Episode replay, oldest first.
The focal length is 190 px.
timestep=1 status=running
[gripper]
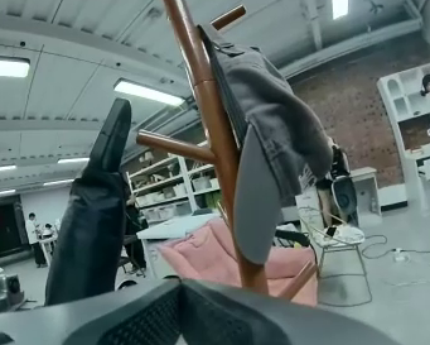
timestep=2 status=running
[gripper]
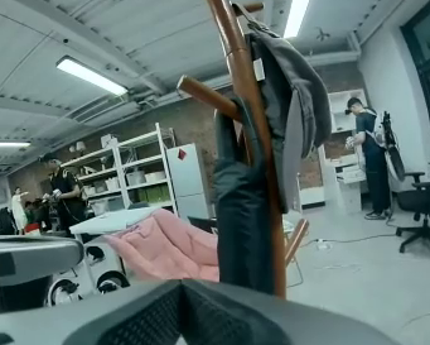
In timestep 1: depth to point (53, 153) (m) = 3.6
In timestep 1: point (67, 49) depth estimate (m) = 1.4
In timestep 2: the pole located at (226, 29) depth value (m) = 0.2
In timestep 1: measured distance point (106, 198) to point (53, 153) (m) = 5.1
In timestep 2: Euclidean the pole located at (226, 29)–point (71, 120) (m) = 4.2
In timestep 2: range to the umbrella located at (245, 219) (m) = 0.2
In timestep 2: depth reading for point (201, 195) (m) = 3.0
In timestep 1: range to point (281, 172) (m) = 0.2
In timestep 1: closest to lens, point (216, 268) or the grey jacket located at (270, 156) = grey jacket located at (270, 156)
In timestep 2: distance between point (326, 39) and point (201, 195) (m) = 3.4
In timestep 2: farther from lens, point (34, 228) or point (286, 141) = point (34, 228)
